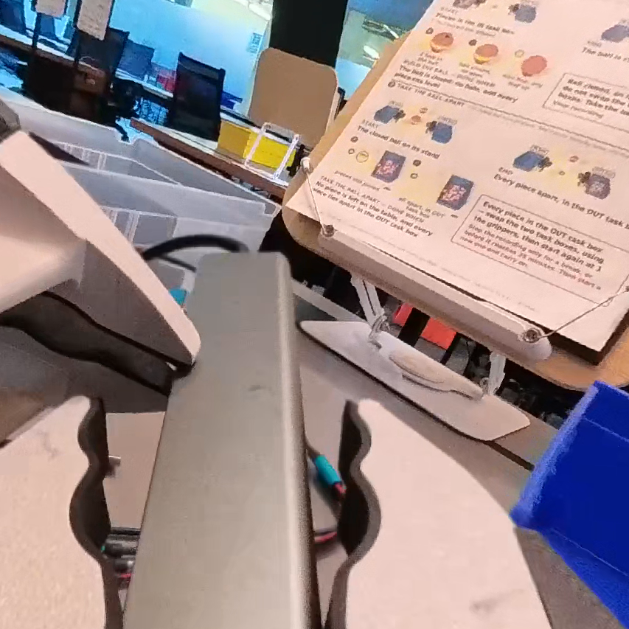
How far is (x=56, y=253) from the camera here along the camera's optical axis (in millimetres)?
115

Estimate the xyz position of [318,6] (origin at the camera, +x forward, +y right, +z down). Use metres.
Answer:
(2.094, -0.021, -0.905)

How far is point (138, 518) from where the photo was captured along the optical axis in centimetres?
24.6

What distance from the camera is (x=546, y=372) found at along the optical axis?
0.476m

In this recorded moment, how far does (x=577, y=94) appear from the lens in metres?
0.561

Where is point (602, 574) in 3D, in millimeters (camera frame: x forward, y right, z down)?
(386, 182, 170)

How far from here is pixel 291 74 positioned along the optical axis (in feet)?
7.225

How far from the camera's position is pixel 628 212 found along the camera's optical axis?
510mm

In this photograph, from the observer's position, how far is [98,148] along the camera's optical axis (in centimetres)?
65.7

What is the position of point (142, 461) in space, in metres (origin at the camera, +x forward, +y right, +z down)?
(0.289, -0.090, 0.076)

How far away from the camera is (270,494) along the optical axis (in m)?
0.099

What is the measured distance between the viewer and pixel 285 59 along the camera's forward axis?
7.248 ft
